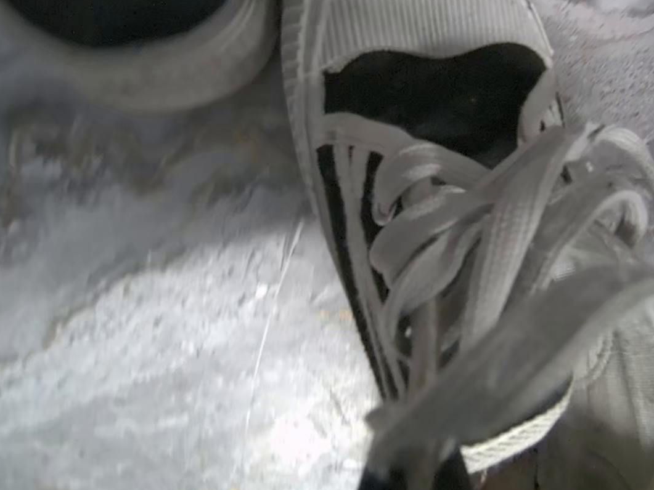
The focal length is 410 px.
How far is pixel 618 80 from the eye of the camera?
0.15 m

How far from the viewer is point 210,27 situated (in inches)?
4.51

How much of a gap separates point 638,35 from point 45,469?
0.929 feet

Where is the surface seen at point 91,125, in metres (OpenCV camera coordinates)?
(-0.077, -0.040, 0.160)

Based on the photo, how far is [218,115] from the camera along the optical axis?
0.16 meters

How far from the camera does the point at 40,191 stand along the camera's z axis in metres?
0.16

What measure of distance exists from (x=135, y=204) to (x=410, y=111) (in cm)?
10.2

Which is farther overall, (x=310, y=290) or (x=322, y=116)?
(x=310, y=290)

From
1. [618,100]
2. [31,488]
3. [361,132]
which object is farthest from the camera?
[31,488]

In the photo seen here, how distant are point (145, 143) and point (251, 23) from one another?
0.06 meters

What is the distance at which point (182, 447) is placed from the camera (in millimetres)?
179

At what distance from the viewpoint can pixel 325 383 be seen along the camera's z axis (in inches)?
6.94

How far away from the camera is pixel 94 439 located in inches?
7.01

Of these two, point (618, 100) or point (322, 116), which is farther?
point (618, 100)

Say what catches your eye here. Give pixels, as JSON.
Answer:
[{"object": "laces", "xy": [476, 231]}]

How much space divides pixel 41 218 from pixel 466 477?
0.16 metres

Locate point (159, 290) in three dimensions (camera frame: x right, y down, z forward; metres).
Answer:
(-0.057, 0.014, 0.169)

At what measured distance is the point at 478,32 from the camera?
135 mm
